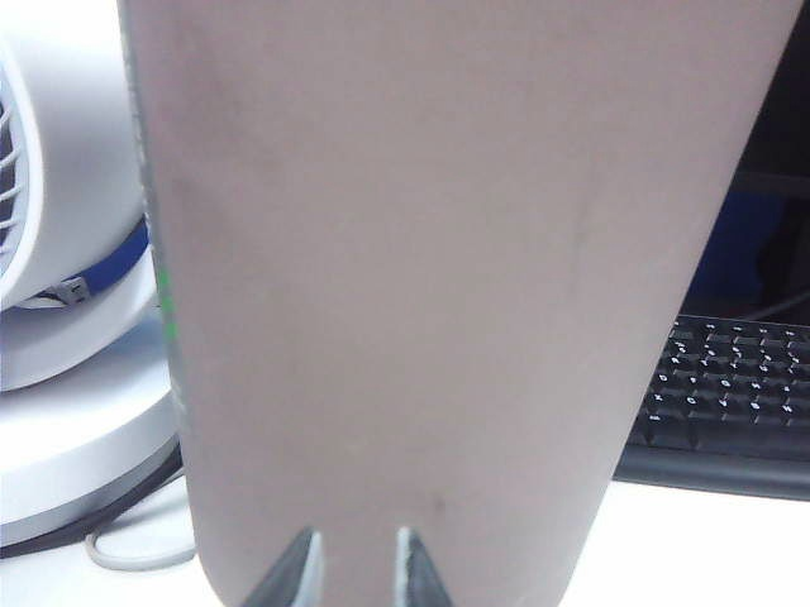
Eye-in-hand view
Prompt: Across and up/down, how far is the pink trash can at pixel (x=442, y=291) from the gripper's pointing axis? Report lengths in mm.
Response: Right by 14 mm, up by 24 mm.

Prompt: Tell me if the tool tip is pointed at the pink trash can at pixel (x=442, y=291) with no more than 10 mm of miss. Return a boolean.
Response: False

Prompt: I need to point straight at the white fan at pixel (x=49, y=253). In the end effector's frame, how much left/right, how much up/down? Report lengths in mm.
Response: Left by 148 mm, down by 21 mm.

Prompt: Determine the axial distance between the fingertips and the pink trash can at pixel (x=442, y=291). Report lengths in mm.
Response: Around 40 mm.

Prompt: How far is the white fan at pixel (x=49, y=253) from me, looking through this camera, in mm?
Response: Around 246 mm.

